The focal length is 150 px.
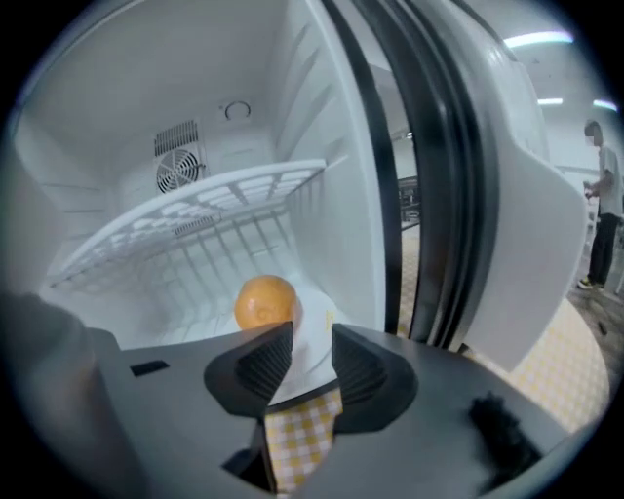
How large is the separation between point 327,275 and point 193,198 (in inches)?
6.25

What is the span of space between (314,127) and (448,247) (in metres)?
0.126

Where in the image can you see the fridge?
(117,107)

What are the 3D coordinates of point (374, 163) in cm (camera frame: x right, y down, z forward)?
(3.5, -5.0, 7.5)

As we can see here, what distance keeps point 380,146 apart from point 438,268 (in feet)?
0.251

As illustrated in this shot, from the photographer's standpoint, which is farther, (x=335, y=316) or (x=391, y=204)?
(x=335, y=316)

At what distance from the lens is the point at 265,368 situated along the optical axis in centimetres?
7.1

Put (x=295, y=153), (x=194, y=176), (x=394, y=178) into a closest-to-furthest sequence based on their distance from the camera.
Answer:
1. (x=394, y=178)
2. (x=295, y=153)
3. (x=194, y=176)

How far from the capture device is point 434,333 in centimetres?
7.7

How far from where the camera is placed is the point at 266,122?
20.5 cm

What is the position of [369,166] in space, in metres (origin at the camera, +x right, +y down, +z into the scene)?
(0.032, -0.048, 0.075)

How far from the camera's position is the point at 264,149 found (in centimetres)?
22.4

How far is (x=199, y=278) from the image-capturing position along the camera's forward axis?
0.780ft

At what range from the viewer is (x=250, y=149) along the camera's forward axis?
21.6 centimetres

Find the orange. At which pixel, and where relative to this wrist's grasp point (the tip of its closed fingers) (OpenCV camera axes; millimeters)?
(265, 302), offset (-39, -2, 29)

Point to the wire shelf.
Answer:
(195, 219)

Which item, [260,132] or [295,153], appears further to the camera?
[260,132]

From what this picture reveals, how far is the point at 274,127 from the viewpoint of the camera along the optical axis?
184mm

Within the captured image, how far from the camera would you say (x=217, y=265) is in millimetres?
246

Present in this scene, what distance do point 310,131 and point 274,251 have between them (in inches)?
8.40
